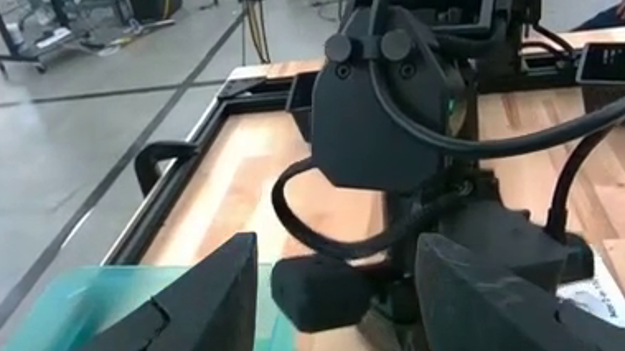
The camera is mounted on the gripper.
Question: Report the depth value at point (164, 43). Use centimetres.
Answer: I'd estimate 384 cm.

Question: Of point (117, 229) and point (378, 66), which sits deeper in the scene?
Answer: The more distant is point (117, 229).

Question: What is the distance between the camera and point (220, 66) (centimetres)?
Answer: Somewhere near 329 cm.

